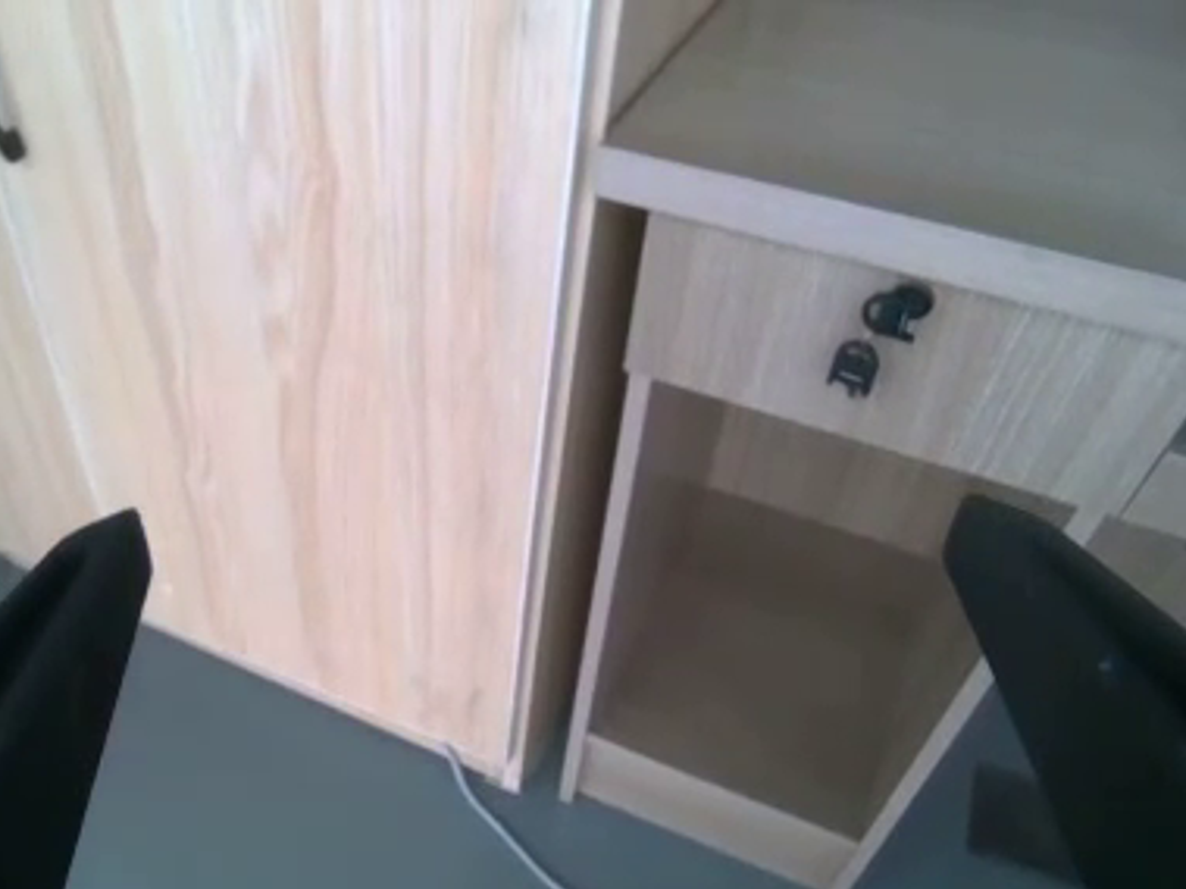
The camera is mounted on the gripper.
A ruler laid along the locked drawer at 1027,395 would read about 28.2 cm.
